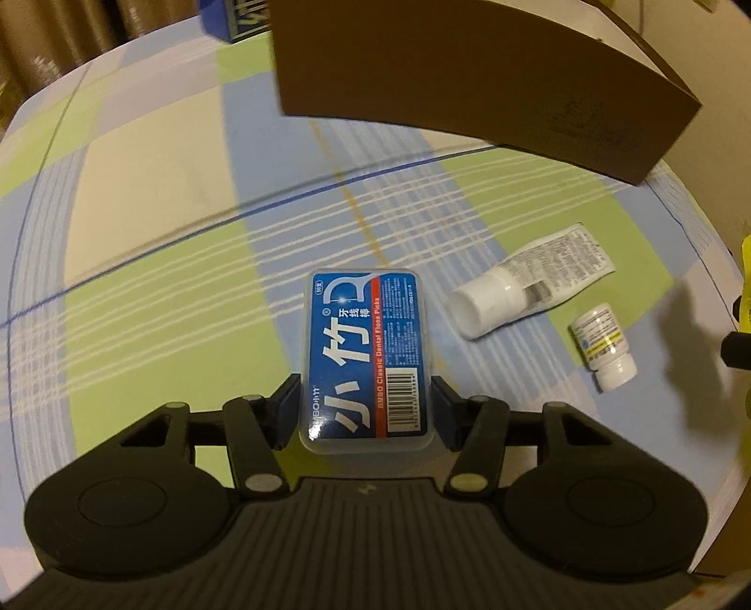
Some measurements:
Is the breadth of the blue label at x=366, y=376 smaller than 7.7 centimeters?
Yes

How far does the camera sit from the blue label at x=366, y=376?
The blue label at x=366, y=376 sits 134 millimeters from the camera.

